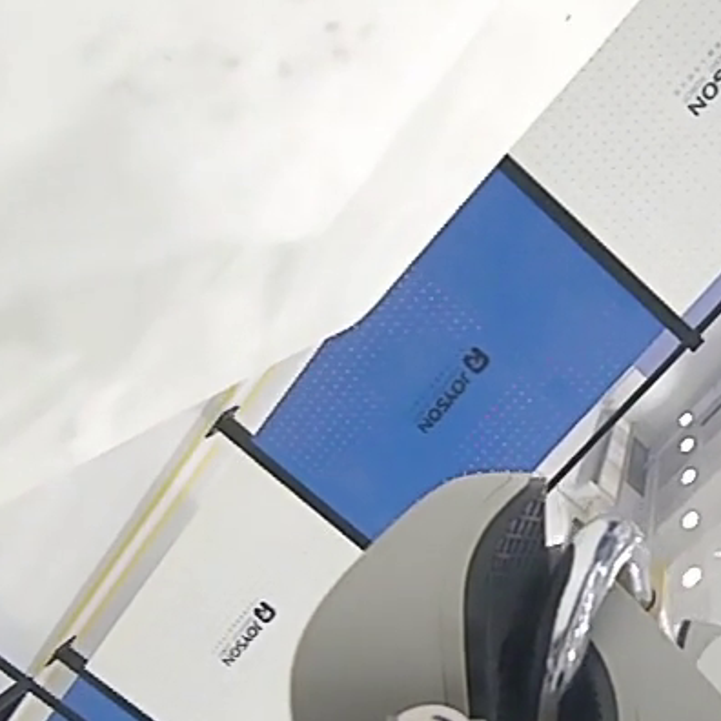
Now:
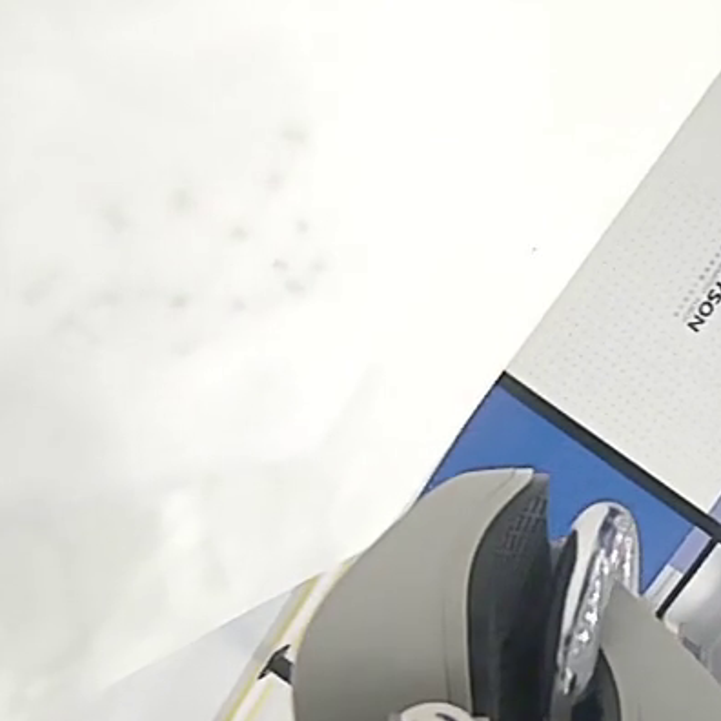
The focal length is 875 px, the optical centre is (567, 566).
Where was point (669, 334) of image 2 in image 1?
[668, 115]
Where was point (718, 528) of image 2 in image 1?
[688, 334]
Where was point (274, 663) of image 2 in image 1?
[222, 422]
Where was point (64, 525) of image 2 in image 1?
[82, 301]
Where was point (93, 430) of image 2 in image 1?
[124, 203]
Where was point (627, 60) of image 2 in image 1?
out of view
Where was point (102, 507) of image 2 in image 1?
[120, 283]
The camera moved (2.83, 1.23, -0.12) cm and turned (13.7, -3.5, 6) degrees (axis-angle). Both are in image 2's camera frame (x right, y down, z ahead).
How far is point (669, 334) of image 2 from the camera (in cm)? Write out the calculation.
In image 1: (668, 115)
Lens distortion: small
Without the rotation = (668, 115) rotated by (-13.7, 3.5, -6) degrees = (678, 343)
Disparity in x = 678 - 669 = 9 px, too small to triangulate
Depth by eye ≈ 314.4 cm
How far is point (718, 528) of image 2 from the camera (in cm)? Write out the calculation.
In image 1: (688, 334)
Lens distortion: small
Without the rotation = (688, 334) rotated by (-13.7, 3.5, -6) degrees = (724, 533)
Disparity in x = 724 - 718 = 6 px, too small to triangulate
Depth by eye ≈ 329.9 cm
